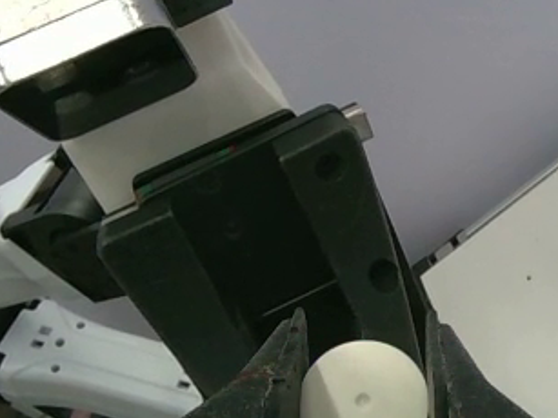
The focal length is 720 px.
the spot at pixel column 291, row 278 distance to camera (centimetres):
21.3
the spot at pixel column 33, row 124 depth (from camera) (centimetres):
18.4
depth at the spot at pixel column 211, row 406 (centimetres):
10.1
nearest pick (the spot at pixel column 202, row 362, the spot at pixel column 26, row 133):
spot at pixel column 202, row 362
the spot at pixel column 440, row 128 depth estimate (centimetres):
70.3
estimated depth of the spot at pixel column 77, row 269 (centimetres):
34.0
